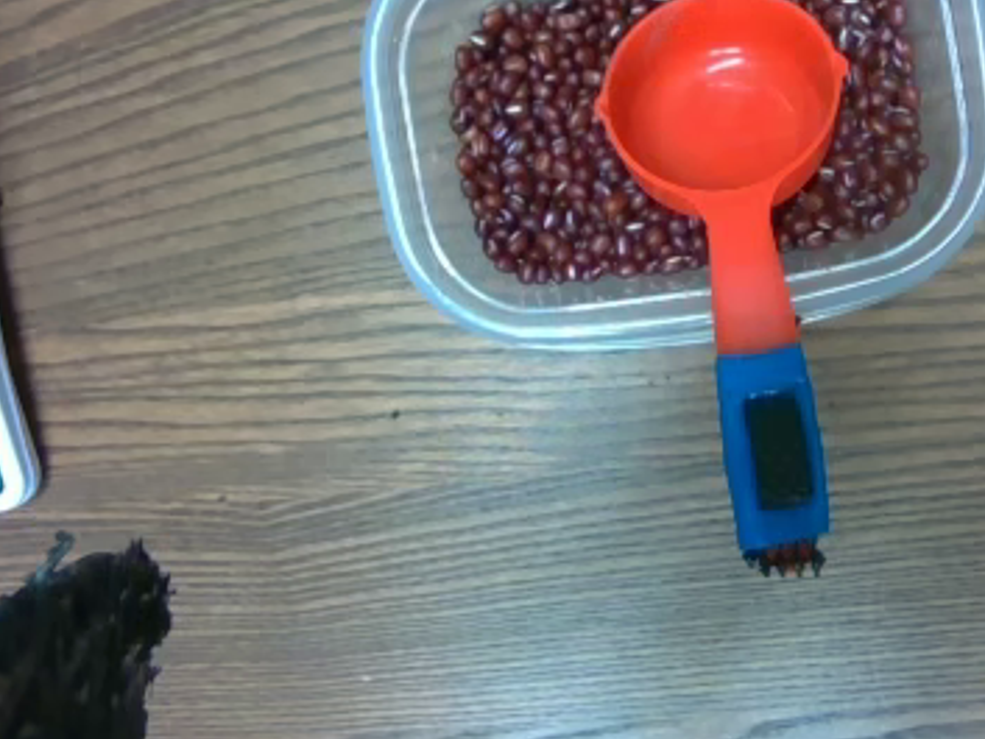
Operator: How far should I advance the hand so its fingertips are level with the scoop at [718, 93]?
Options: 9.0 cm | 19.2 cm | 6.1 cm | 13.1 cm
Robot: 19.2 cm
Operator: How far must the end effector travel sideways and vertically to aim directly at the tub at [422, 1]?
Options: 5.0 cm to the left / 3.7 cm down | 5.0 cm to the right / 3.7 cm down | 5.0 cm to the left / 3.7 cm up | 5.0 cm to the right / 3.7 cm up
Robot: 5.0 cm to the left / 3.7 cm up
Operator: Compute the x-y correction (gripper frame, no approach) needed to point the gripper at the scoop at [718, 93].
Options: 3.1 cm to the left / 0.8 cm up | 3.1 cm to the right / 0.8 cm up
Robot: 3.1 cm to the right / 0.8 cm up
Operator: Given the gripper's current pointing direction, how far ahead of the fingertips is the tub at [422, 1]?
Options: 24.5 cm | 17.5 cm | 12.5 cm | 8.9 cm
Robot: 17.5 cm
